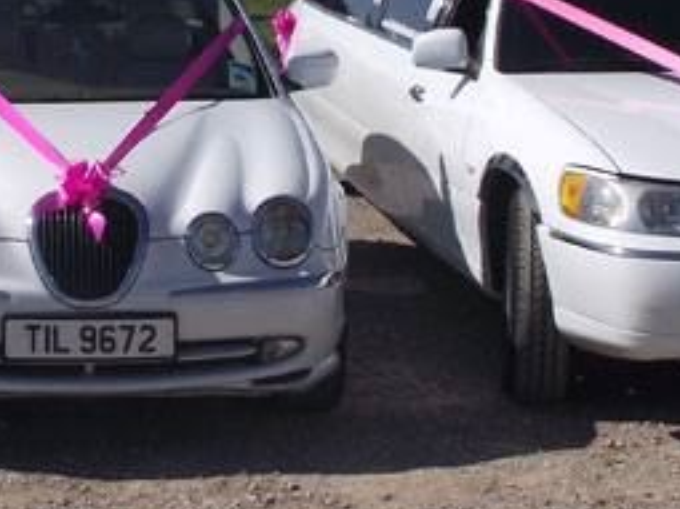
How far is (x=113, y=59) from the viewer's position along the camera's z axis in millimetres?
7236

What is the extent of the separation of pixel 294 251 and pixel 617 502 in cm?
116

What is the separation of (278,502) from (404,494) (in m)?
0.37

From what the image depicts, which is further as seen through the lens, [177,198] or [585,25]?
[585,25]

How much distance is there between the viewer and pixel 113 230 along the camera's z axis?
19.4 feet

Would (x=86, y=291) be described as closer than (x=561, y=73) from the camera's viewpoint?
Yes

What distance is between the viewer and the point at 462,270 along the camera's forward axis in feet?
23.9

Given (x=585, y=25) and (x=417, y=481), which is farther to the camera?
(x=585, y=25)

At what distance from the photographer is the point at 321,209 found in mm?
6179

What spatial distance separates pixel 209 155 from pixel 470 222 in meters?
1.19

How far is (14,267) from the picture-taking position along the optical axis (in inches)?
229

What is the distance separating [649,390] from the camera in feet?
23.0

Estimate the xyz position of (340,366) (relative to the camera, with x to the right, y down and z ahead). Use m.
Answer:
(0.00, 0.34, 6.27)

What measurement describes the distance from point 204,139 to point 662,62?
1.74 metres

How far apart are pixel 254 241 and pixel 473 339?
188 cm

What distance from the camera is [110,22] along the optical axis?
7390mm

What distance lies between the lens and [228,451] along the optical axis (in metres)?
6.14

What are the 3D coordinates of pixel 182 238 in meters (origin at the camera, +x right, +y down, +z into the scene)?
(-0.46, -0.05, 5.96)

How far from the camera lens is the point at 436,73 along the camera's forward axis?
309 inches

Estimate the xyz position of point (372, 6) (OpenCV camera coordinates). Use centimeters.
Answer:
(14, -111, 915)

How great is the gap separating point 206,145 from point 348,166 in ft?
8.76
